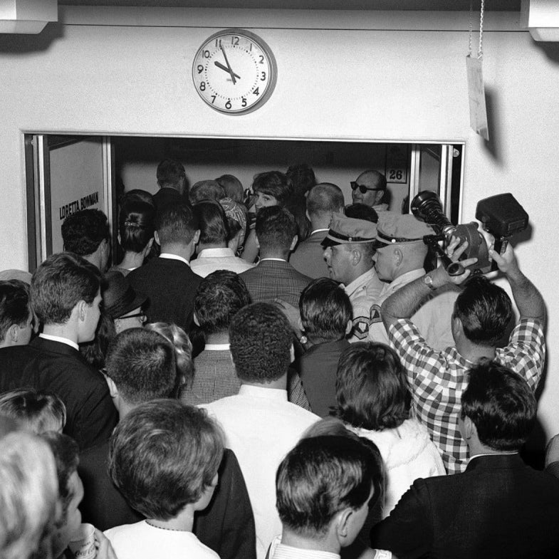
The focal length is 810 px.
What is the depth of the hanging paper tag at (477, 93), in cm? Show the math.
Edge pixels: (473, 56), (480, 137)
Real span ≈ 34.3 cm
Span in the image = sqrt((480 - 473)^2 + (137 - 56)^2) = 81 px
Distance = focal length * real span / span in the image = 810 * 34.3 / 81 = 343.0 cm
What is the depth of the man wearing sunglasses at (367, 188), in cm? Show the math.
Edge pixels: (376, 170), (376, 211)
Real span ≈ 32.5 cm
Span in the image = 211 - 170 = 41 px
Distance = focal length * real span / span in the image = 810 * 32.5 / 41 = 642.1 cm
